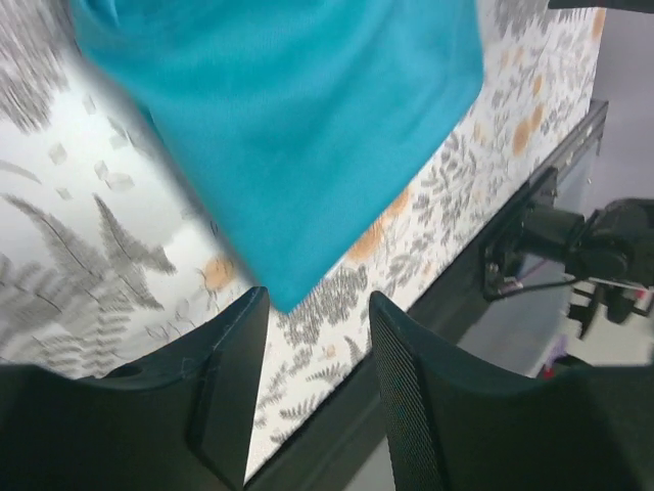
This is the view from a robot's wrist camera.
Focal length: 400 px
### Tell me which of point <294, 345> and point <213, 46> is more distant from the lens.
point <294, 345>

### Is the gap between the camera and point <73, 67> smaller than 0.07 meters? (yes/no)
no

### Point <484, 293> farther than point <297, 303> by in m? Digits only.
0.248

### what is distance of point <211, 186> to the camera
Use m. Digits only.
0.172

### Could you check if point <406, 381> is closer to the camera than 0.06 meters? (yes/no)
no

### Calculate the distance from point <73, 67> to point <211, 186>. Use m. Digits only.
0.064

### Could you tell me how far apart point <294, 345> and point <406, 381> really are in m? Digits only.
0.194

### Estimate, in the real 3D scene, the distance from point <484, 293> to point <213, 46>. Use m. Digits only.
0.432

